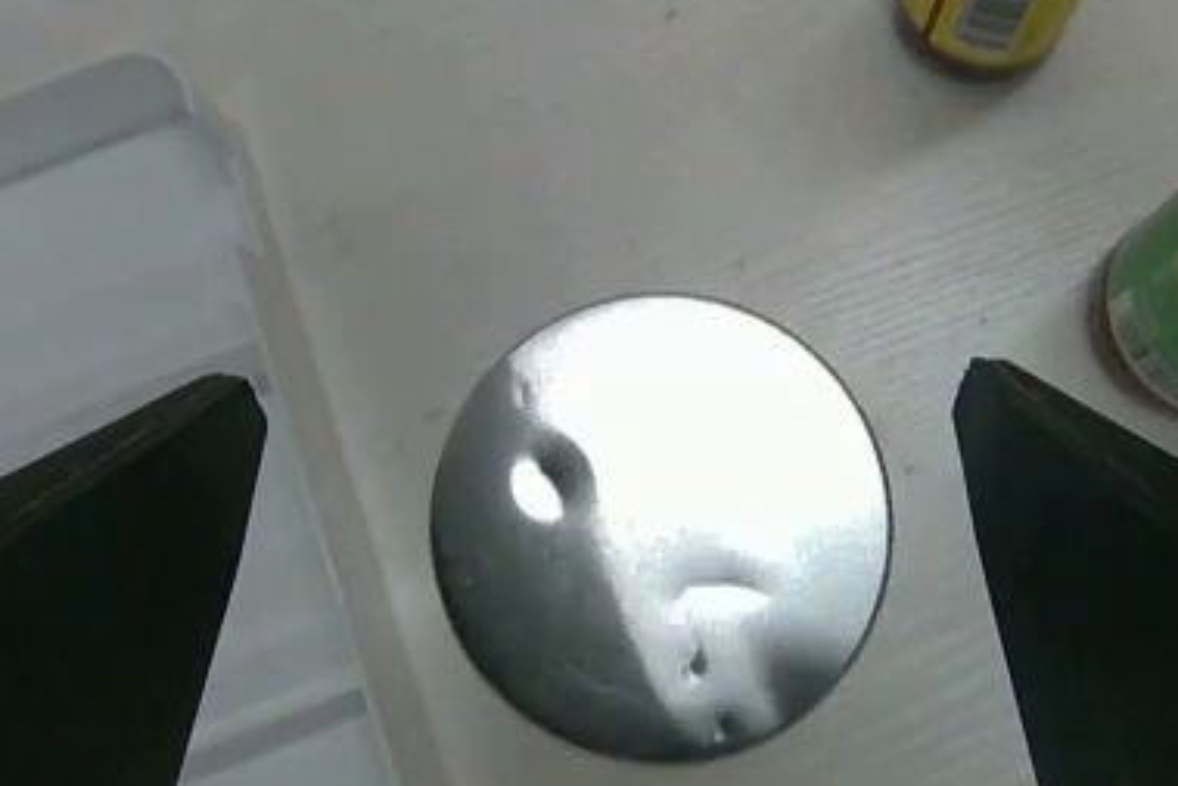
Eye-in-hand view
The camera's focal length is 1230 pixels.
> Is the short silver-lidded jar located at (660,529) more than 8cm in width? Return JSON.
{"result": false}
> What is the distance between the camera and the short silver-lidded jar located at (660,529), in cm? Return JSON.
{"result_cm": 15}
